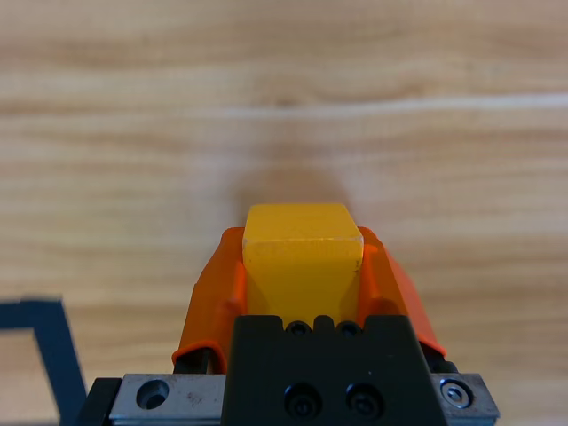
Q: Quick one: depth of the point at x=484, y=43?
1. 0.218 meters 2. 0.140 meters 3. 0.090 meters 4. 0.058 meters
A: 2
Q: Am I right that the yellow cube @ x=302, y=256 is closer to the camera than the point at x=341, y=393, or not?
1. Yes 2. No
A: 2
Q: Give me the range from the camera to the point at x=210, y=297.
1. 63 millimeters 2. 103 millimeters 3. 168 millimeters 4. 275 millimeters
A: 2
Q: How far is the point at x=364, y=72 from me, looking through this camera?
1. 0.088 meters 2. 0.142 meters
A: 2
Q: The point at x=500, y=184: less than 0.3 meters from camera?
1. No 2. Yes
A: 2
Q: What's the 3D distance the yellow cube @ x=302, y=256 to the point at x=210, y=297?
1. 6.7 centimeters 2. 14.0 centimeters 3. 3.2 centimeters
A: 3
